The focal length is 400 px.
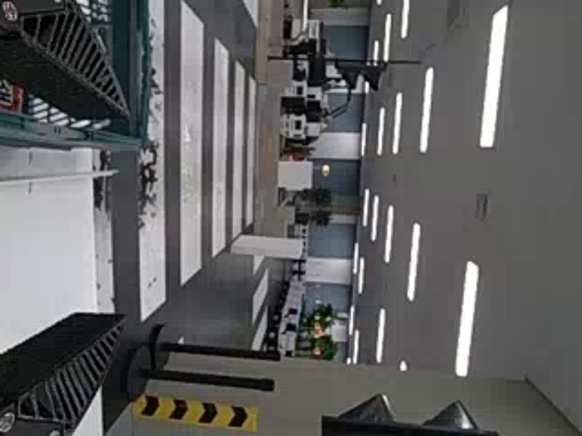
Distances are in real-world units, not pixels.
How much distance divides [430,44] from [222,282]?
4.837 m

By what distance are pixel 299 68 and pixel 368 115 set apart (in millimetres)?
4936

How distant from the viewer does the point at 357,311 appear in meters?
12.452

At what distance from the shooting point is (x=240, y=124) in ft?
17.263

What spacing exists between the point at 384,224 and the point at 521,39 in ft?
20.623

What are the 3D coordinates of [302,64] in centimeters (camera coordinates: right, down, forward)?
(24.4, -341.0, 873.6)

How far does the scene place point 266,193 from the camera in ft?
24.122

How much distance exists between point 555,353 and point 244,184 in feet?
13.355

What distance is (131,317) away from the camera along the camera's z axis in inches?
93.51

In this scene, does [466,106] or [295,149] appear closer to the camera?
[466,106]

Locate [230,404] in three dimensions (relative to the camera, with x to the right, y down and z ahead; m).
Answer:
(-0.401, 1.216, 2.545)

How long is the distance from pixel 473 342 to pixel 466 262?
826 millimetres

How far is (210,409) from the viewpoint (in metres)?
2.407

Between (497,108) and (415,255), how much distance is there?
3093 mm

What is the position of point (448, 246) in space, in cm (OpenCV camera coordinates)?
(189.8, 34.2, 491.5)

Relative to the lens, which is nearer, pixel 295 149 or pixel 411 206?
pixel 411 206

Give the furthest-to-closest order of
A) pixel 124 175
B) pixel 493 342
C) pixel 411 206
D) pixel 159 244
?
pixel 411 206
pixel 493 342
pixel 159 244
pixel 124 175

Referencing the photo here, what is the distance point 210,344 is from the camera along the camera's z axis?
4.230 metres

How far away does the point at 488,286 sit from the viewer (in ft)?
12.306

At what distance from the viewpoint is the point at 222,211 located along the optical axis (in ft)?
14.845

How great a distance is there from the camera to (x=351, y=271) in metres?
14.141

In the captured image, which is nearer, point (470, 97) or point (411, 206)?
point (470, 97)

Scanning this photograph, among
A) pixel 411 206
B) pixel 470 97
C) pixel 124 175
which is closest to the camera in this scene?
pixel 124 175
